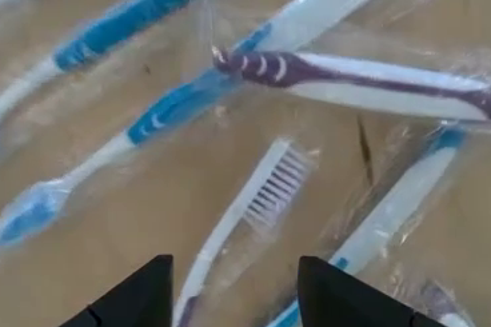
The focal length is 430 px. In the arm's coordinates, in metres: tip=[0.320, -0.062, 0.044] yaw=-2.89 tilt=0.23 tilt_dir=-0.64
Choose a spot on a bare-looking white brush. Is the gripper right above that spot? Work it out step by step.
Bare-looking white brush: pixel (230, 222)
Going straight down, the gripper lands at: (242, 230)
Offset right in the picture ≈ -0.004 m
Offset up in the picture ≈ 0.003 m
Picture right, in the arm's axes = (cos(yaw), sin(yaw)) = (cos(-2.89), sin(-2.89)) = (-0.969, -0.249)
Picture up, in the arm's axes = (-sin(yaw), cos(yaw)) = (0.249, -0.969)
Move = offset right · picture right + offset up · picture up = -0.004 · (-0.969, -0.249) + 0.003 · (0.249, -0.969) = (0.005, -0.002) m
Target = tip + move = (0.320, -0.062) + (0.005, -0.002) = (0.325, -0.064) m
Length of the move = √(0.005² + (-0.002)²) = 0.005 m
Lined up (within 0.02 m)? 0.005 < 0.02, so yes
